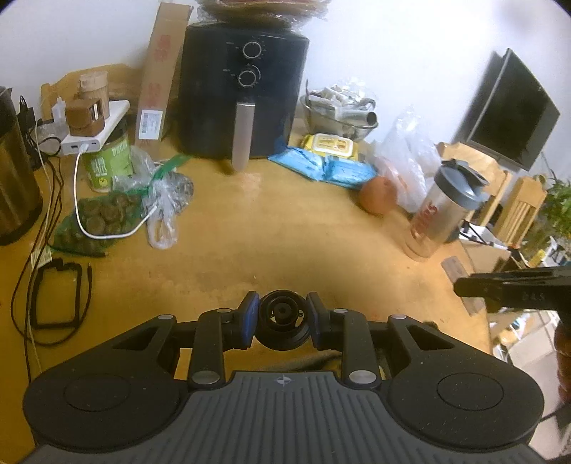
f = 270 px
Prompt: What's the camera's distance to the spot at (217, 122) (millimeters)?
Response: 469

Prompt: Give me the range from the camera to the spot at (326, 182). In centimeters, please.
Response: 56.6

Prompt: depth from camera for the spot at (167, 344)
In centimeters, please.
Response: 7.8

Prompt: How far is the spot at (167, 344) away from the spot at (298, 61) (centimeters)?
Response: 51.8

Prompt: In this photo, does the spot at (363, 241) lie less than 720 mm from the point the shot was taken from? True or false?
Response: True.

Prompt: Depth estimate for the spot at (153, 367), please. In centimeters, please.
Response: 6.0

